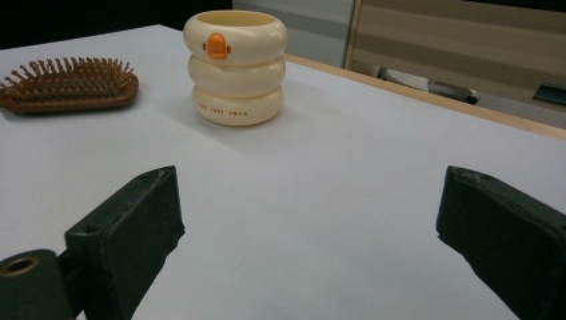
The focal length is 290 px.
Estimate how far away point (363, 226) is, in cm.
20.7
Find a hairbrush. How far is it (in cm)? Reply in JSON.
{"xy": [67, 83], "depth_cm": 31.8}
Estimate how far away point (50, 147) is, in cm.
26.3
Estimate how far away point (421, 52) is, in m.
1.305
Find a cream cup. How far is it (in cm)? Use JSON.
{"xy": [232, 36], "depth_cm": 24.9}
